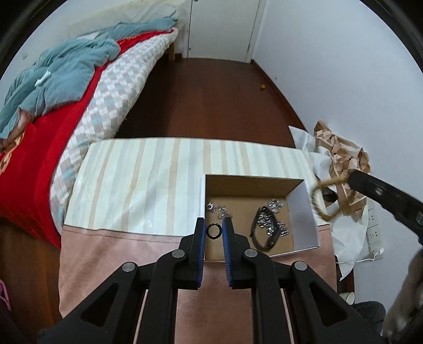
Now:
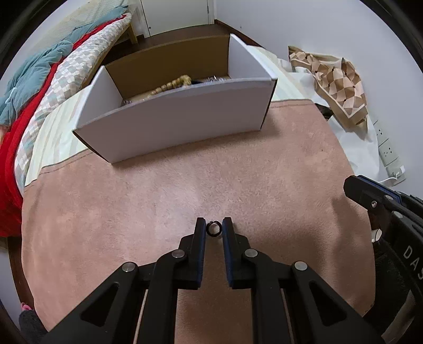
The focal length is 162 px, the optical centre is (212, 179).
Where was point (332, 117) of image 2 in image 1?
[336, 201]
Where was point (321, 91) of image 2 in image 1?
[333, 173]
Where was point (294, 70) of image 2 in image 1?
[316, 149]
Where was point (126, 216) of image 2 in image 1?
[213, 297]
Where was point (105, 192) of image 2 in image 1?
hidden
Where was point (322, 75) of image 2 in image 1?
[339, 159]
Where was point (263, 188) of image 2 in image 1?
hidden
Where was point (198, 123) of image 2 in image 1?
[271, 255]
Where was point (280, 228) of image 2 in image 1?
hidden
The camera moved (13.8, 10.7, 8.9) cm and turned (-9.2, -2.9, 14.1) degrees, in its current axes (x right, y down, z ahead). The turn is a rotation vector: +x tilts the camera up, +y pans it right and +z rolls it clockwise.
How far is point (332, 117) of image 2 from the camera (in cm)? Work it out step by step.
Match in image 1: (336, 201)
Lens distortion: too large to triangulate
Depth ~ 47.0 cm
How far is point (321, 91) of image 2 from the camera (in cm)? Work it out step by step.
Match in image 1: (333, 173)
Lens distortion: too large to triangulate
Depth ~ 52.2 cm
